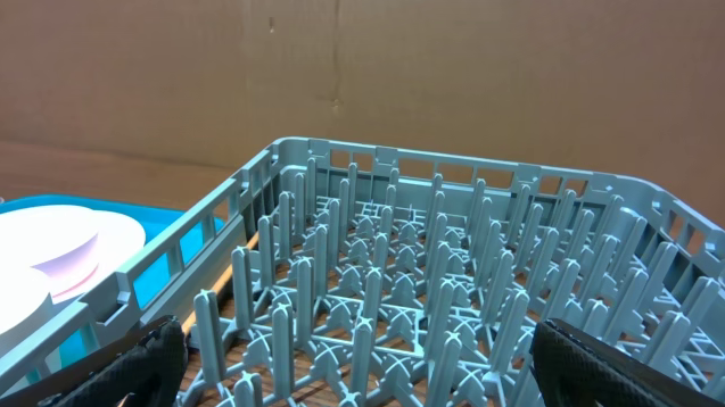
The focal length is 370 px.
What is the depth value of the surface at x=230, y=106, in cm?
60.3 cm

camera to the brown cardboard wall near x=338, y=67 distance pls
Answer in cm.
55.2 cm

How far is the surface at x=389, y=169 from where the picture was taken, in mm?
509 mm

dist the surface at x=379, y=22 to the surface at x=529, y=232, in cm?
34.8 cm

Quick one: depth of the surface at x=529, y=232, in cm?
42.5 cm

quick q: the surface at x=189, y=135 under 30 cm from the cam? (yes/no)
no

